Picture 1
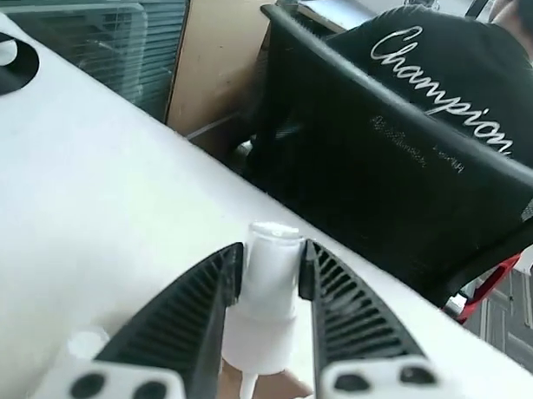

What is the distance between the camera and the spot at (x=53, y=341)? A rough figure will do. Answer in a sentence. That's 31 cm.
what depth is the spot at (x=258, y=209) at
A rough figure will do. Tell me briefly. About 53 cm from the camera.
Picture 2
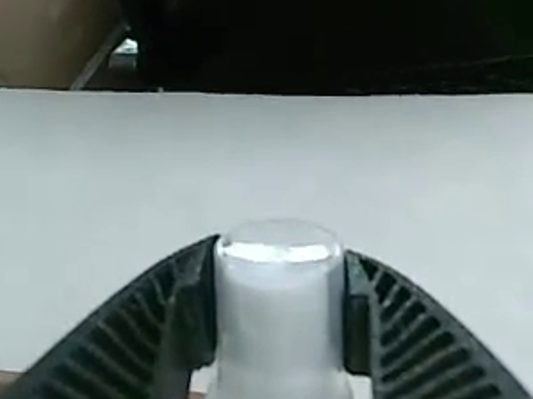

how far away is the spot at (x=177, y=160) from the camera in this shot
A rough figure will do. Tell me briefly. 41 cm from the camera.
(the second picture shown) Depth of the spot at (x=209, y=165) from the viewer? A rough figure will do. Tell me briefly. Close to 41 cm.
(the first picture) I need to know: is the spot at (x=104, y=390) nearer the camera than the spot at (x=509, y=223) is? yes
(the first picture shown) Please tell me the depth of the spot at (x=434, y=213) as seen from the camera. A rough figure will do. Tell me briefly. About 56 cm.
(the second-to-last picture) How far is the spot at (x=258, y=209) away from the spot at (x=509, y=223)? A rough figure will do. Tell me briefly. Approximately 34 cm.
